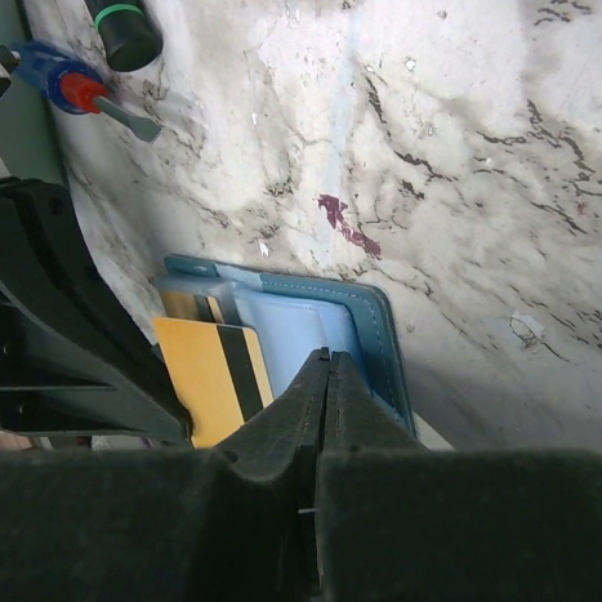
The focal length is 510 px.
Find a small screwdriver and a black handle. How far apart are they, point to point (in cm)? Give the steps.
Small screwdriver: pixel (62, 76), depth ≈ 22.5 cm
Black handle: pixel (132, 38), depth ≈ 16.7 cm
Offset in the image plane ≈ 5.9 cm
Depth offset = 22.5 - 16.7 = 5.8 cm
Total distance = √(offset in the image plane² + depth offset²) = √(5.9² + 5.8²) = 8.3 cm
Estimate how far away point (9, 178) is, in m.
0.22
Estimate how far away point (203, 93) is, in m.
0.17
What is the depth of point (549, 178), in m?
0.09
